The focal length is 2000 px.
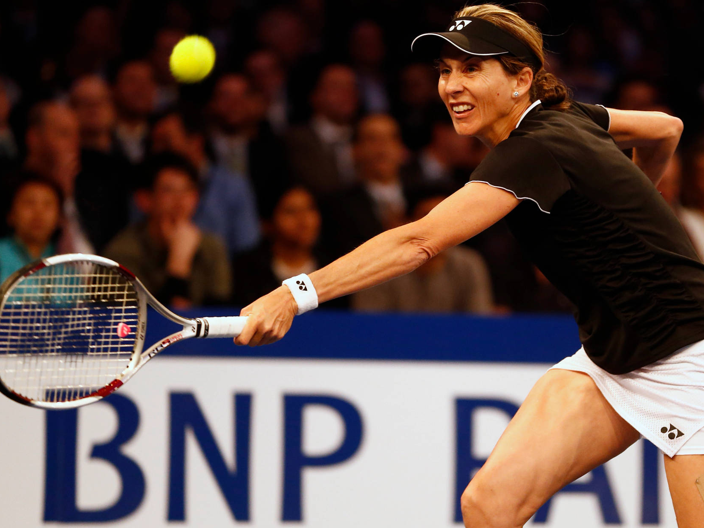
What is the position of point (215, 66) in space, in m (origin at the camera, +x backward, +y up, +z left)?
(-13.23, 1.31, 0.90)

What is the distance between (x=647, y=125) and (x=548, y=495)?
4.28ft

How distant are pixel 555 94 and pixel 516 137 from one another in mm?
609

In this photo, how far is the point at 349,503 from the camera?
806 centimetres

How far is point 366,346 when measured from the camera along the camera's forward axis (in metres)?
8.23

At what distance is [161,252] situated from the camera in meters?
9.89

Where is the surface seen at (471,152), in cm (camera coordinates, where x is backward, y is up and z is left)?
(-1356, 76, -81)

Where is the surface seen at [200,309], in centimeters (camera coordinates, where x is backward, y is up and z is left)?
(-819, -19, 62)

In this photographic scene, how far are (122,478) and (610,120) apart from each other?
2.73m

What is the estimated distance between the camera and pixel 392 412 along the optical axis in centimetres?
818

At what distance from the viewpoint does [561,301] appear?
10.7m

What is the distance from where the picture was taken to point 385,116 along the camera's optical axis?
1228cm

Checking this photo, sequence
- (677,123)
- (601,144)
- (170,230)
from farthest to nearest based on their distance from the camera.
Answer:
(170,230) > (677,123) > (601,144)

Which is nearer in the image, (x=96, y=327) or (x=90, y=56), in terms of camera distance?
(x=96, y=327)

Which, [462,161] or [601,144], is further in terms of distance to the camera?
[462,161]

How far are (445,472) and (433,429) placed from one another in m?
0.18

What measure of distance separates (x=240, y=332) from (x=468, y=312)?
567 centimetres

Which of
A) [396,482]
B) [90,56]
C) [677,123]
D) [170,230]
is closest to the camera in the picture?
[677,123]

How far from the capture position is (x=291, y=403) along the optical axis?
26.7ft

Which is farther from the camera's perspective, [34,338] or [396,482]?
[396,482]

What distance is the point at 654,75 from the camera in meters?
15.4

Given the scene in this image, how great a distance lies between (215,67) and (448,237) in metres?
8.30

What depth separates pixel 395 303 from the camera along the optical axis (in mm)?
10396
